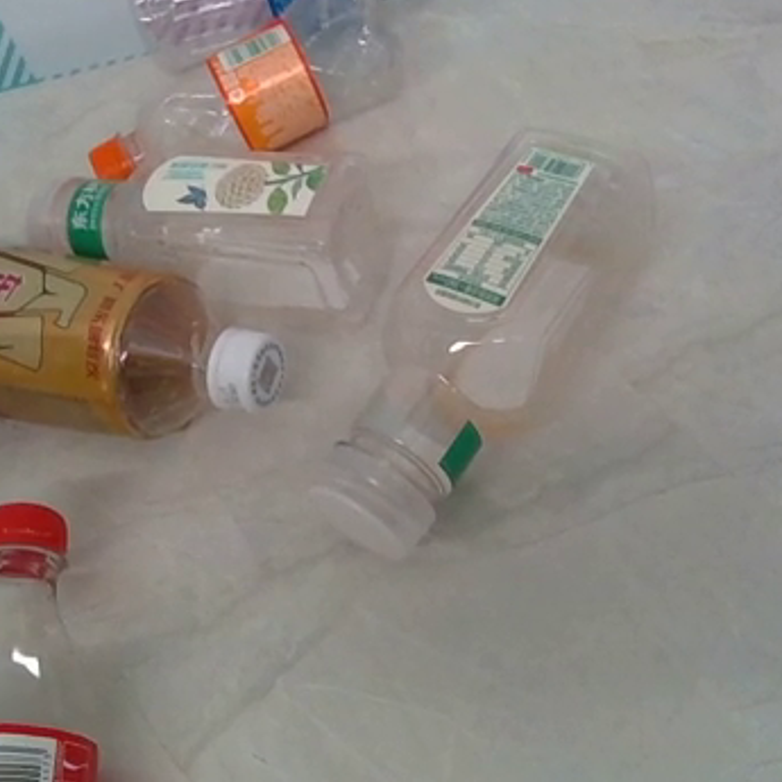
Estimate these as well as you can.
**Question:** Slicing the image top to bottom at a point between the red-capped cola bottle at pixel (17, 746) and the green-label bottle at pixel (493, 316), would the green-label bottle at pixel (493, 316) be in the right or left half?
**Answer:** right

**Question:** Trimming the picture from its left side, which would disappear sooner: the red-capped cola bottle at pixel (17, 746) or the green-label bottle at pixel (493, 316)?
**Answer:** the red-capped cola bottle

